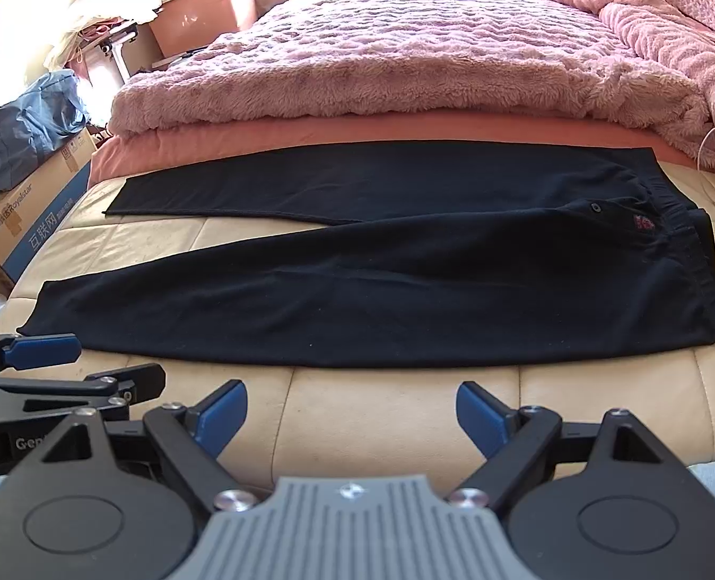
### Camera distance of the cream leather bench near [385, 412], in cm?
38.1 cm

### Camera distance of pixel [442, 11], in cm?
100.5 cm

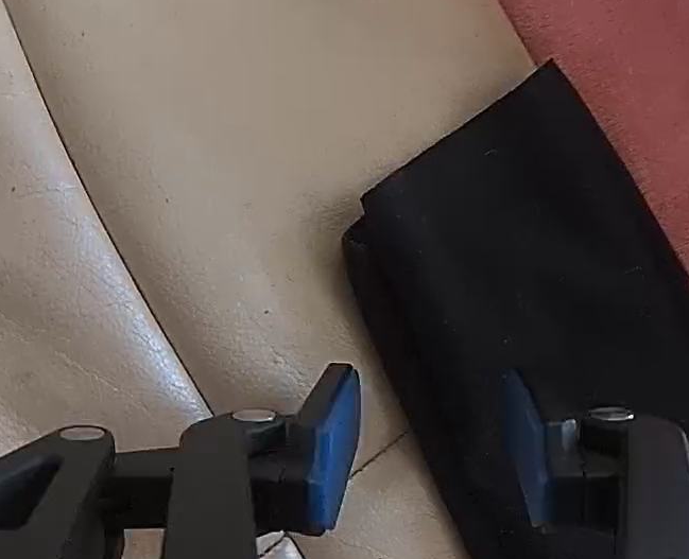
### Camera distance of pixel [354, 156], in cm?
21.3 cm

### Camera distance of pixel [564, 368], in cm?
19.3 cm

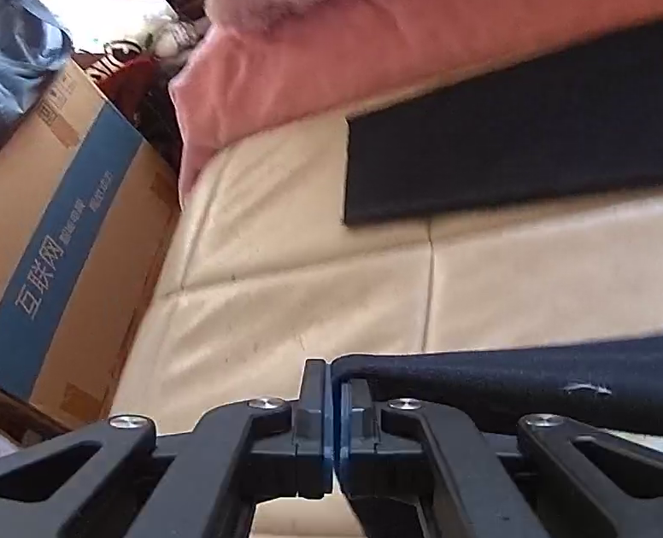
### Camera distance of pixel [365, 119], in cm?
46.1 cm

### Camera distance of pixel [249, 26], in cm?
53.4 cm

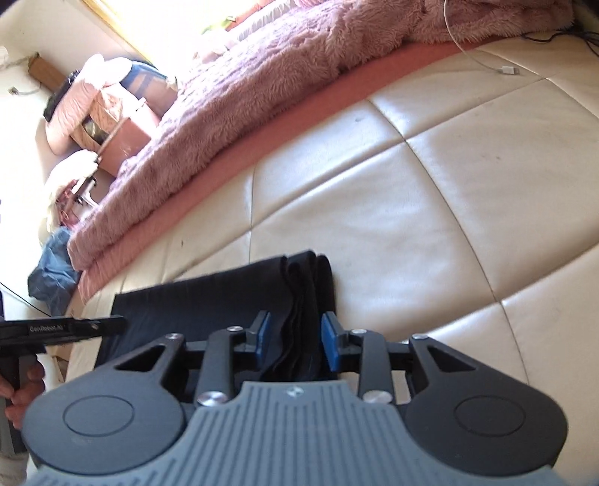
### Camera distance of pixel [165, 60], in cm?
164.2 cm

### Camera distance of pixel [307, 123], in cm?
37.3 cm

